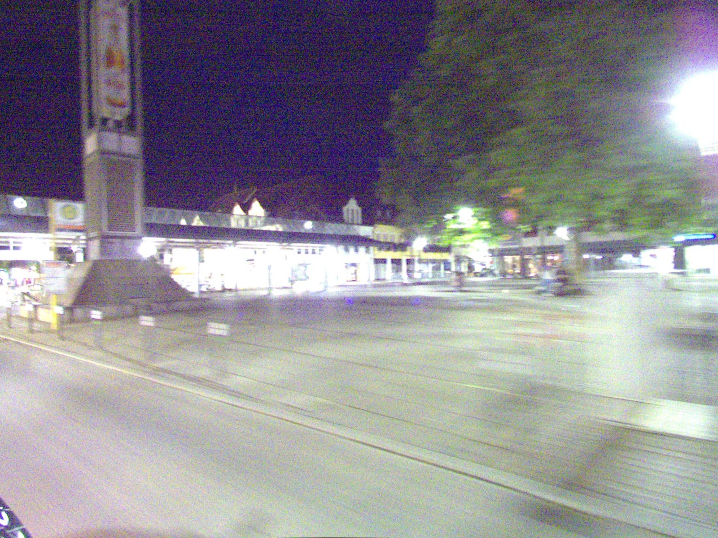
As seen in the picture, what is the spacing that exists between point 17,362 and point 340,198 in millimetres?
51695

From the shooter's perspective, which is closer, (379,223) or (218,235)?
(218,235)

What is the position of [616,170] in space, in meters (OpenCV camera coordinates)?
(8.91, -3.32, 16.05)

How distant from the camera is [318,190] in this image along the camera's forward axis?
55308mm

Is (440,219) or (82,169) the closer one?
(82,169)

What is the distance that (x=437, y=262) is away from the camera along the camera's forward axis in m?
68.1

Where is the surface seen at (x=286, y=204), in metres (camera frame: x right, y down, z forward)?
(-8.92, -7.68, 54.03)

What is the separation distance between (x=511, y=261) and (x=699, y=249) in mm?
21976

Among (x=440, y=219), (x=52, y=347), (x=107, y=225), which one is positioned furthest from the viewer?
(x=440, y=219)

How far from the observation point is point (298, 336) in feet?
32.9

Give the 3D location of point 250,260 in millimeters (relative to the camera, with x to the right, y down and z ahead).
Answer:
(-13372, -974, 54416)

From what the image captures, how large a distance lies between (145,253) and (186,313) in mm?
3172

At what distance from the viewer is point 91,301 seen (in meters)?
14.4

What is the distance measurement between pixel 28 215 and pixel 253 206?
32545 millimetres

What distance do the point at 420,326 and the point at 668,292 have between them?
17.9m

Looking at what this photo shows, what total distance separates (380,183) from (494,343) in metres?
17.3

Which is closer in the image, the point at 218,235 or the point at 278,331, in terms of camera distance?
the point at 278,331

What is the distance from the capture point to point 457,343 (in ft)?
28.8

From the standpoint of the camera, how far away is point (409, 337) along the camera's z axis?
963cm

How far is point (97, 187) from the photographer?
15822mm

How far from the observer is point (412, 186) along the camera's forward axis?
19.8 m

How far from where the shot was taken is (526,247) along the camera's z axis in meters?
54.3

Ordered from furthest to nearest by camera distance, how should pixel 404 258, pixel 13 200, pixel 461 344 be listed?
pixel 404 258
pixel 13 200
pixel 461 344
